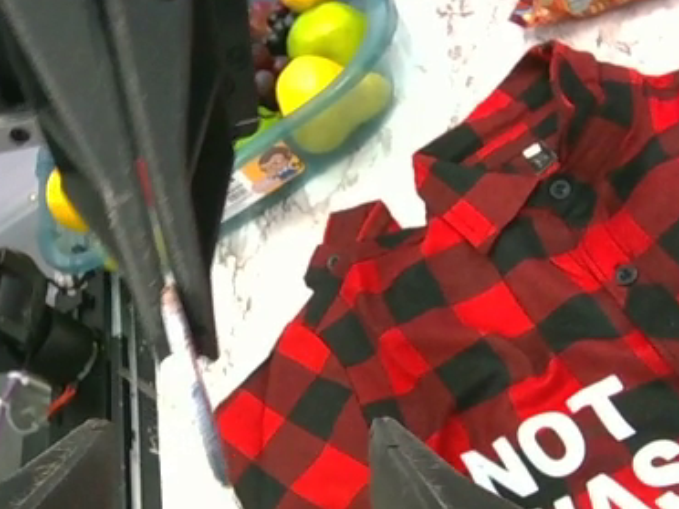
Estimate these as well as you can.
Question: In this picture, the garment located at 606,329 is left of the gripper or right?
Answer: right

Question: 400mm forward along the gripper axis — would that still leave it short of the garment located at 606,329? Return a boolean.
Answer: false

